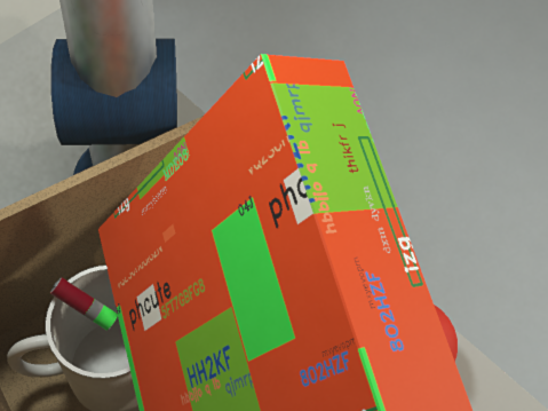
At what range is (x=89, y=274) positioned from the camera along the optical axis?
1.836ft

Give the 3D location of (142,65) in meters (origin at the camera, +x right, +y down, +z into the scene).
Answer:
(-0.096, -0.101, 0.538)

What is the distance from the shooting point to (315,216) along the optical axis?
12.92 inches

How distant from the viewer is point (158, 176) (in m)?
0.440

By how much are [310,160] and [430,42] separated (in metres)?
1.489

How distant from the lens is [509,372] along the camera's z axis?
1.353 m

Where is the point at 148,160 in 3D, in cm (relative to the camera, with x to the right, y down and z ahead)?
(-9.4, -3.4, 55.6)

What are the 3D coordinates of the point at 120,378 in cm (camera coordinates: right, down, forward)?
(-10.9, 12.2, 52.7)

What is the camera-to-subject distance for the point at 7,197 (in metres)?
0.709

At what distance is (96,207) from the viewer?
0.565 metres

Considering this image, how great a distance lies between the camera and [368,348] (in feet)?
1.027

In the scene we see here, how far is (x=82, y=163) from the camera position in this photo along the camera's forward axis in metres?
0.695

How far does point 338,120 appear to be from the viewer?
14.26 inches
